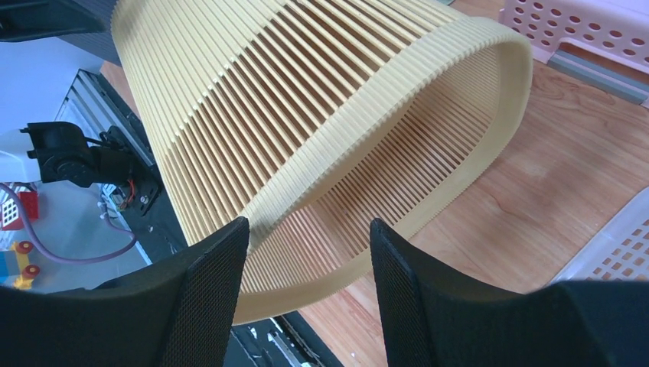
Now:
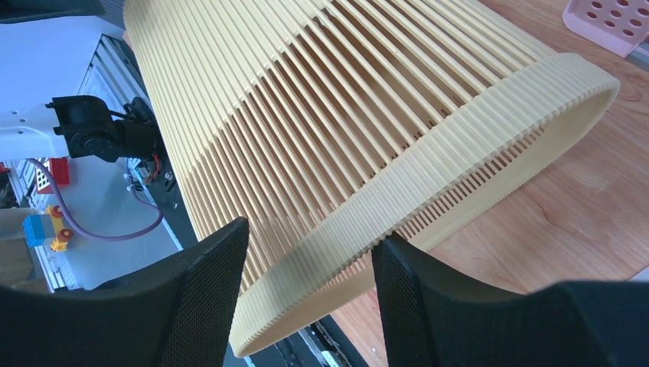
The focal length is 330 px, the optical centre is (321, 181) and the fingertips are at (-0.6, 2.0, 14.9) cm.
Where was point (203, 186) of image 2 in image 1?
[181, 172]
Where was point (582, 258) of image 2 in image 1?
[534, 240]
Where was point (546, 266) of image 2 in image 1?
[504, 252]
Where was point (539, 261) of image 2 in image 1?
[497, 247]
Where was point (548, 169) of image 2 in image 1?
[496, 162]
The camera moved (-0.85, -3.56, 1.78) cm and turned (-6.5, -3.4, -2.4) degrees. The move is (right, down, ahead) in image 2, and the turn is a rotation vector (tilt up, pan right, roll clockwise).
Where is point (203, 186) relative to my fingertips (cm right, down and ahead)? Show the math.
Same point in image 1: (181, 172)
Lens distortion: small
Without the rotation = (181, 172) rotated by (6.5, 3.4, 2.4) degrees = (204, 129)
Parallax in y = 129 - 186 = -57 px
Pixels from centre = 129 - 181 = -52 px
Depth = (focal length * move down - pixels from centre * move ahead) / parallax = (330 * (-3.56) - (-52) * 1.78) / (-57) = (-1174.8 - (-92.56)) / (-57) = -1082.24 / (-57) = 19.0 cm
Right of the camera = (x - centre x) * depth / focal length = (203 - 321) * 19.0 / 330 = -6.8 cm
Down from the camera = (y - centre y) * depth / focal length = (186 - 181) * 19.0 / 330 = 0.3 cm
Offset = (right, down, depth) - fingertips = (-6.8, 0.3, 19.0) - (-0.6, 2.0, 14.9) = (-6.2, -1.7, 4.1) cm
Between the fingers? no
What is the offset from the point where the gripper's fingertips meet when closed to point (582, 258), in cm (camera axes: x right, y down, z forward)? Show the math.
Same point in image 1: (534, 240)
Lens distortion: small
Without the rotation = (534, 240) rotated by (6.5, 3.4, 2.4) degrees = (557, 213)
Parallax in y = 213 - 258 = -45 px
Pixels from centre = 213 - 181 = 32 px
Depth = (focal length * move down - pixels from centre * move ahead) / parallax = (330 * (-3.56) - 32 * 1.78) / (-45) = (-1174.8 - 56.96) / (-45) = -1231.76 / (-45) = 27.4 cm
Right of the camera ~ 22.0 cm
Down from the camera ~ 6.4 cm
Offset = (right, down, depth) - fingertips = (22.0, 6.4, 27.4) - (-0.6, 2.0, 14.9) = (22.6, 4.4, 12.5) cm
Between the fingers? no
